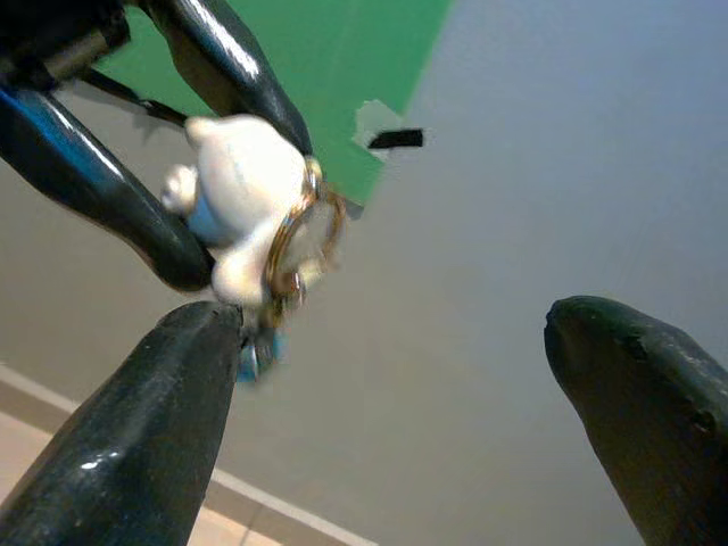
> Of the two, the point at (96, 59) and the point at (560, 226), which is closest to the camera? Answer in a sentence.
When the point at (96, 59) and the point at (560, 226) are compared by distance to the camera, the closer is the point at (96, 59).
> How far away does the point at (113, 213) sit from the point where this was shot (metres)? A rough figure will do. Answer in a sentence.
The scene depth at the point at (113, 213) is 0.11 meters.
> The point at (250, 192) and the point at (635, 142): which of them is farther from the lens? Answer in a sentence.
Of the point at (250, 192) and the point at (635, 142), the one farther from the camera is the point at (635, 142).
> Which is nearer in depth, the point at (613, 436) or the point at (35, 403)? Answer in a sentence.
Between the point at (613, 436) and the point at (35, 403), the one closer to the camera is the point at (613, 436).
